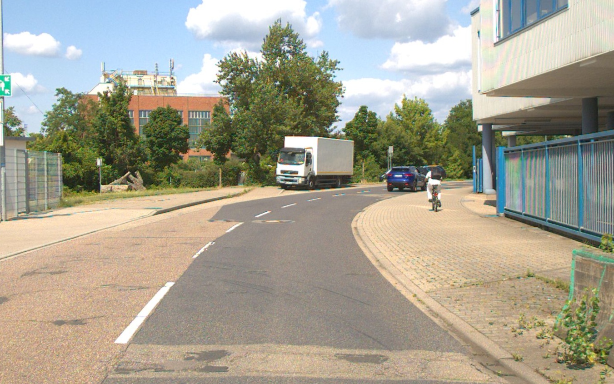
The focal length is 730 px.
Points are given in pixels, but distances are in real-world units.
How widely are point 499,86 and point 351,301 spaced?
20015 mm

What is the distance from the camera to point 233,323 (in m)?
7.60

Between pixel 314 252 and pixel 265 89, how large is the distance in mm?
42219

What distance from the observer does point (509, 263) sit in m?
12.2

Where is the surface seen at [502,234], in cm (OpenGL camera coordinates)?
(440, -92, -1690)

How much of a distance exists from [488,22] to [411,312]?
21.9 meters

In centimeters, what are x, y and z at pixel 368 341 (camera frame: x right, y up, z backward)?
(58, -134, -695)

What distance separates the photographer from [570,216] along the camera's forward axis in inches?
634

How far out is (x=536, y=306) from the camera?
29.2 feet

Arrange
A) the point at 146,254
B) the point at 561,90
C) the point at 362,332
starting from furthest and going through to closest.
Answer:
1. the point at 561,90
2. the point at 146,254
3. the point at 362,332

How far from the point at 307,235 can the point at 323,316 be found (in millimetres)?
10125

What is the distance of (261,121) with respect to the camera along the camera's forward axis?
5292 centimetres

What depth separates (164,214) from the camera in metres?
26.1

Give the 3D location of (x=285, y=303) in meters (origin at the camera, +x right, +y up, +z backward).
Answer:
(-0.26, -1.25, -8.68)

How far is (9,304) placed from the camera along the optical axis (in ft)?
28.9

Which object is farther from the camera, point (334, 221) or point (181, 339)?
point (334, 221)

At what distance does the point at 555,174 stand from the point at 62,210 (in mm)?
17373

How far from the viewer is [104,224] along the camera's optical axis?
21.5 metres

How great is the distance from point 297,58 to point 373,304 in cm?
4774

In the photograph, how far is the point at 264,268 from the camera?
11.9 meters

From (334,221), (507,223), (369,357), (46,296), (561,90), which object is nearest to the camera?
(369,357)

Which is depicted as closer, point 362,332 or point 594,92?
point 362,332

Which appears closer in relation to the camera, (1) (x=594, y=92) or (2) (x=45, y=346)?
(2) (x=45, y=346)
